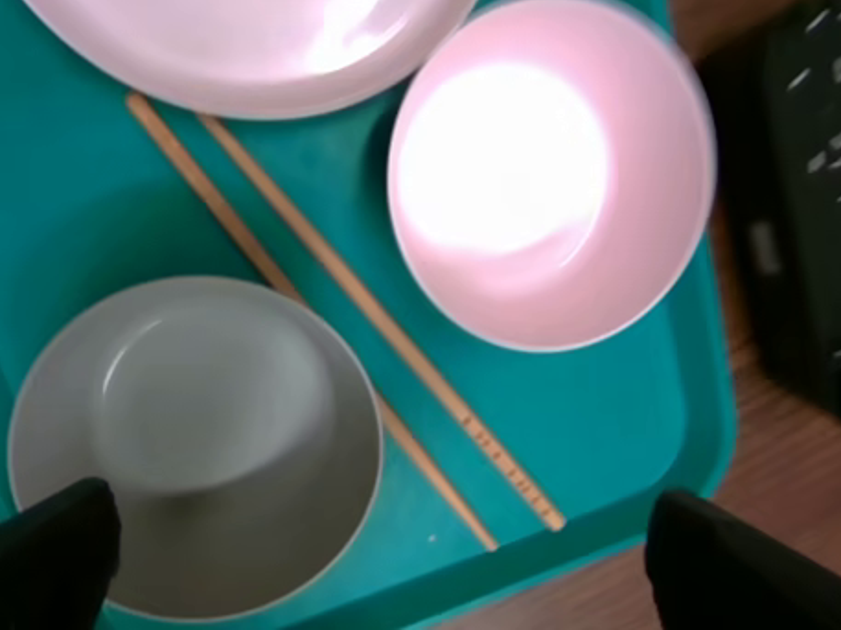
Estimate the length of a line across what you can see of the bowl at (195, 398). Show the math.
Real size ≈ 12.1 cm
Edges: (79, 317), (319, 571)
Size in the image = √((319 - 79)² + (571 - 317)²) = 349 px
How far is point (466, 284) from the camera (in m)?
0.230
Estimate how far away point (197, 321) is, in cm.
23.3
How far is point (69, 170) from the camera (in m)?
0.220
